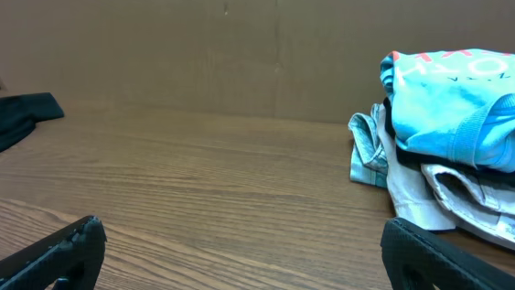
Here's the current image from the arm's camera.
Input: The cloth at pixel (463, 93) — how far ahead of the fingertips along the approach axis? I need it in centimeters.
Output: About 22.0 centimeters.
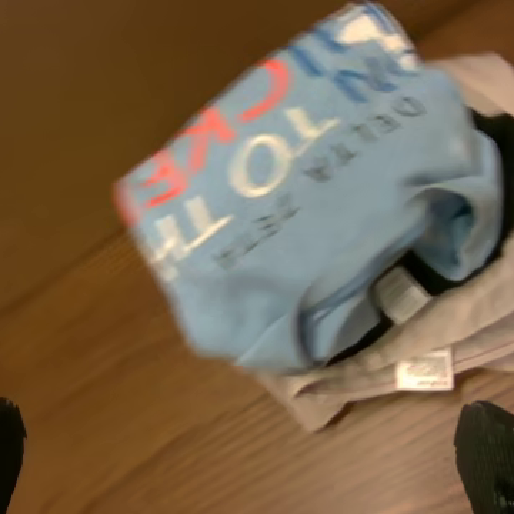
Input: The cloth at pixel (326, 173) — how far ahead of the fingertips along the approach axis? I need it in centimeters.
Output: About 17.9 centimeters.
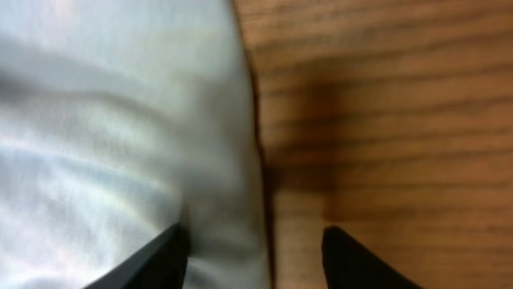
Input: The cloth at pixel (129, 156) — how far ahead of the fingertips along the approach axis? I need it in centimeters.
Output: About 1.2 centimeters.
